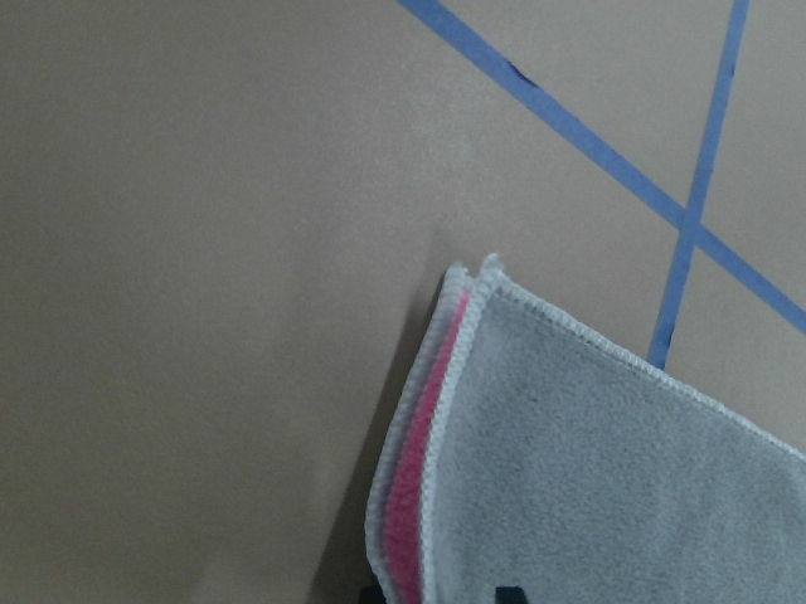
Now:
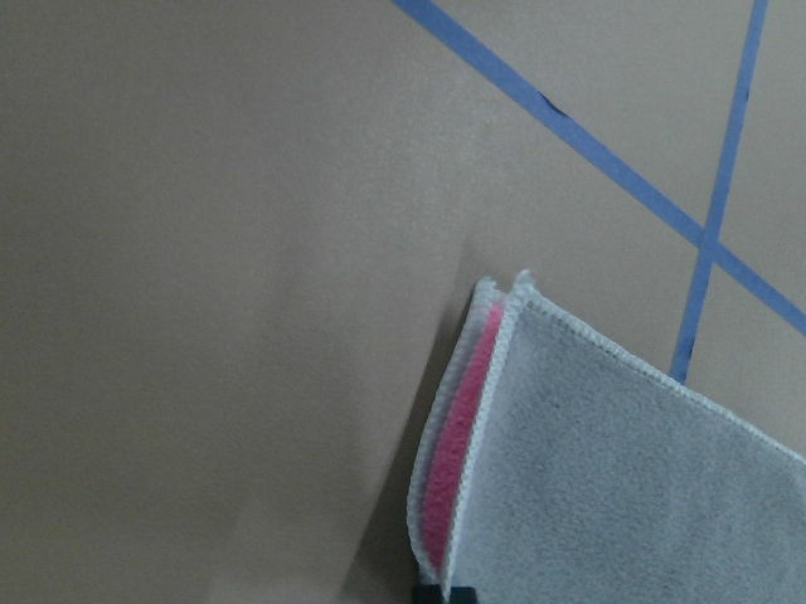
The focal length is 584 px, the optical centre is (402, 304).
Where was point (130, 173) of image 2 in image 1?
[36, 131]
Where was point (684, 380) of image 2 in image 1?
[667, 371]
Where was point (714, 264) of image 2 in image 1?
[696, 247]
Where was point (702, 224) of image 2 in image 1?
[683, 204]
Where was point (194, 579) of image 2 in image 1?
[107, 582]
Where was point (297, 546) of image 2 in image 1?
[228, 546]
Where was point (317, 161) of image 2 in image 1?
[255, 125]
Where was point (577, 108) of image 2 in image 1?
[548, 78]
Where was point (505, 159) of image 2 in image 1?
[468, 129]
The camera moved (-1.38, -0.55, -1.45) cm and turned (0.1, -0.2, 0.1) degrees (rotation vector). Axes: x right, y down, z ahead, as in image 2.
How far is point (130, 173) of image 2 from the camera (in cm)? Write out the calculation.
Same point in image 1: (36, 131)
Lens distortion: small
Corrected for the turn = (36, 131) rotated by (-0.1, 0.2, -0.1) degrees = (39, 133)
Parallax in x = 39 − 130 = -91 px
Pixels from centre = 39 − 402 = -363 px
Depth = (focal length × move right − pixels from centre × move ahead) / parallax = (584 × (-1.38) − (-363) × (-1.45)) / (-91) = (-805.92 − 526.35) / (-91) = -1332.27 / (-91) = 14.6 cm
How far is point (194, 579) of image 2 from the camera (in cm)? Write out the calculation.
Same point in image 1: (107, 582)
Lens distortion: small
Corrected for the turn = (107, 582) rotated by (-0.1, 0.2, -0.1) degrees = (110, 583)
Parallax in x = 110 − 194 = -84 px
Pixels from centre = 110 − 402 = -292 px
Depth = (focal length × move right − pixels from centre × move ahead) / parallax = (584 × (-1.38) − (-292) × (-1.45)) / (-84) = (-805.92 − 423.4) / (-84) = -1229.32 / (-84) = 14.6 cm
